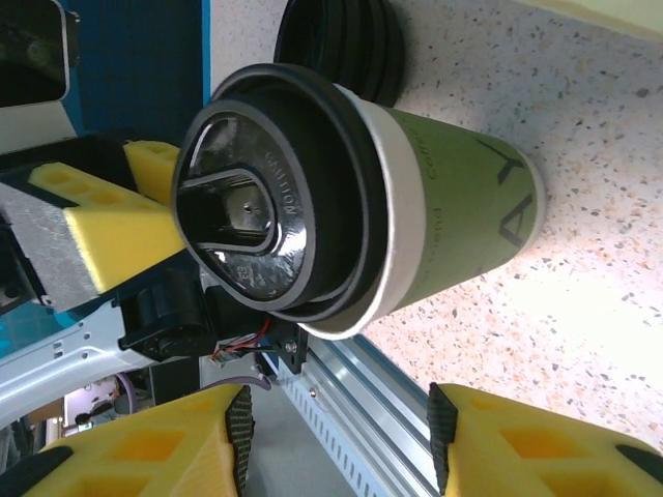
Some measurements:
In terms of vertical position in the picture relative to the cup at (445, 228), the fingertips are further down.
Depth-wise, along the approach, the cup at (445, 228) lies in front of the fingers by 4.5 centimetres.
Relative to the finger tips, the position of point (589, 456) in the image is lower.
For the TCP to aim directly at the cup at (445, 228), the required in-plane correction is 3.2 centimetres right and 2.5 centimetres up.
